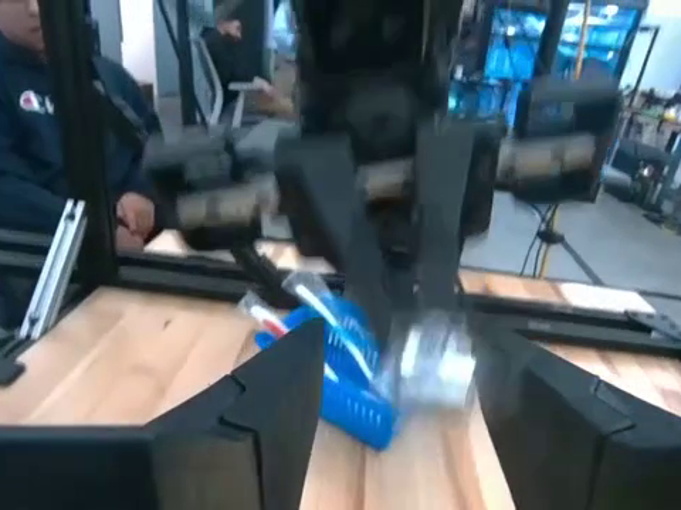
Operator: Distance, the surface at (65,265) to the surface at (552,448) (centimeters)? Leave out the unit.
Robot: 53.4
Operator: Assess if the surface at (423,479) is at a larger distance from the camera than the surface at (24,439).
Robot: yes
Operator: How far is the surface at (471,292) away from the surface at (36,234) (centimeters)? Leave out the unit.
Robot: 57.7
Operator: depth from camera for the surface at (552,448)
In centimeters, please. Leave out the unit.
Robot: 6.8
